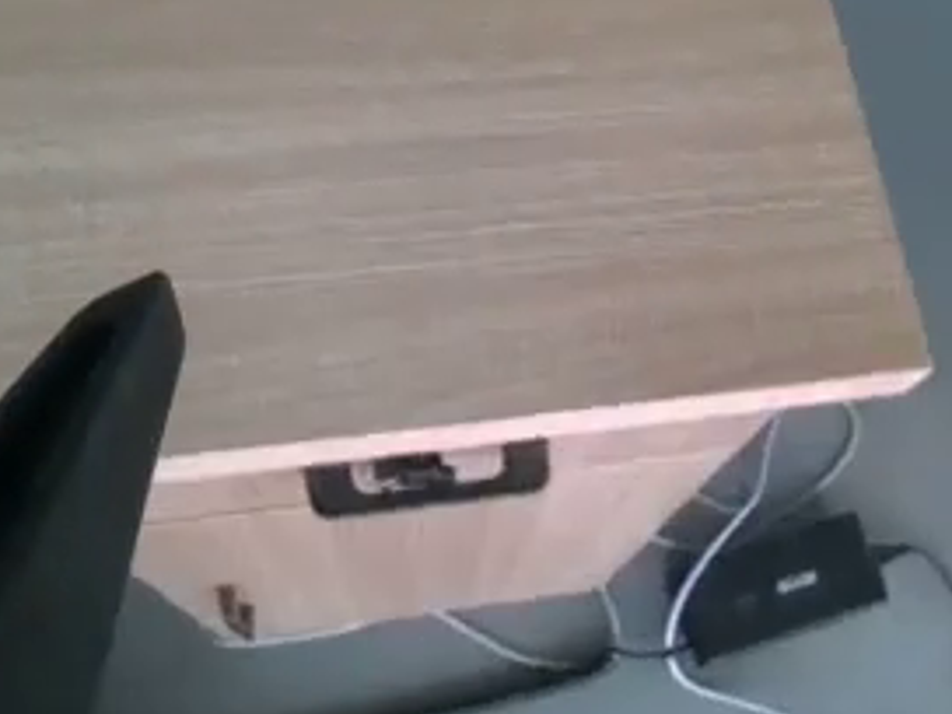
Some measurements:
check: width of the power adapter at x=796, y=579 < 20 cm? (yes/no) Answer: Yes
